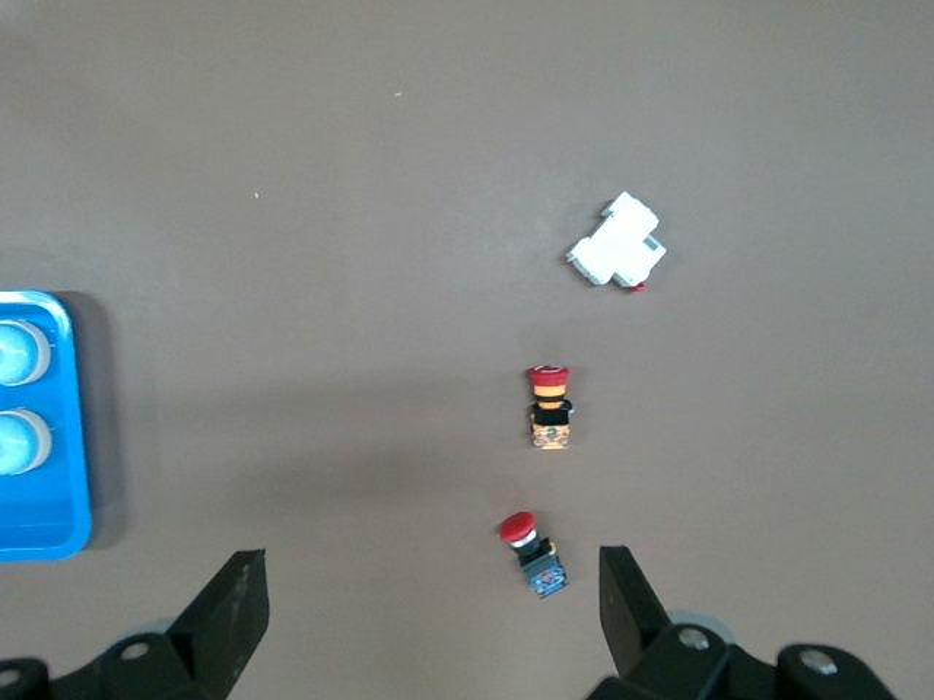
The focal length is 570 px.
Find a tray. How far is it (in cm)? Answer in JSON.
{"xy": [44, 525], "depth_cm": 56.8}
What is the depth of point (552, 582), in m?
0.550
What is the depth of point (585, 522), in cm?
57.4
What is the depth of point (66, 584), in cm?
58.3
